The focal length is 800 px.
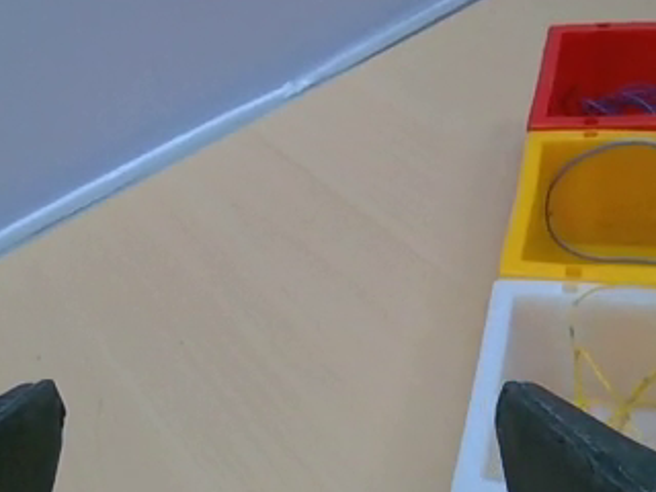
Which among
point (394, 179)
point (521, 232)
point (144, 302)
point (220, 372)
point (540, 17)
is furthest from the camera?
point (540, 17)

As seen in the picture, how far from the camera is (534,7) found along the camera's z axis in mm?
730

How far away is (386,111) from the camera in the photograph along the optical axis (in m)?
0.652

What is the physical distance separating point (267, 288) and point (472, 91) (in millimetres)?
249

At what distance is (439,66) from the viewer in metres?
0.687

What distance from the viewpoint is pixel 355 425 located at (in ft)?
1.394

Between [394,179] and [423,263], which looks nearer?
[423,263]

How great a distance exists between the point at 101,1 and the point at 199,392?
1.035 ft

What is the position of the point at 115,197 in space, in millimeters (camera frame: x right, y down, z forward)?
(-169, -38, 640)

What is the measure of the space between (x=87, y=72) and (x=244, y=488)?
36.6cm

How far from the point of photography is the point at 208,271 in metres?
0.547

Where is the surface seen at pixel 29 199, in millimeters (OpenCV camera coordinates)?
(-241, -37, 645)

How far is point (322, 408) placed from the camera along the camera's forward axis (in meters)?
0.438

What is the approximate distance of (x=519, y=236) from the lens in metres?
0.398

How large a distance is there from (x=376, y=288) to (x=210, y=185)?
188 mm

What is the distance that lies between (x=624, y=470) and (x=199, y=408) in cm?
38.1

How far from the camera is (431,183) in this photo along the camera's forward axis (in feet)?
1.870

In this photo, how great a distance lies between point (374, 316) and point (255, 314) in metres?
0.077

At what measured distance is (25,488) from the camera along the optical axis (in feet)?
0.425

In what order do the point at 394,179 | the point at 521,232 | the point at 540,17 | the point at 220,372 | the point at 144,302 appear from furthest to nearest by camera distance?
the point at 540,17 > the point at 394,179 > the point at 144,302 > the point at 220,372 > the point at 521,232

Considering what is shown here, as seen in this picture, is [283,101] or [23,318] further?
[283,101]

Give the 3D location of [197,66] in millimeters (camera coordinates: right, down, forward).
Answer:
(-108, -148, 675)

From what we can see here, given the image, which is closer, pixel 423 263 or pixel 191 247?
pixel 423 263
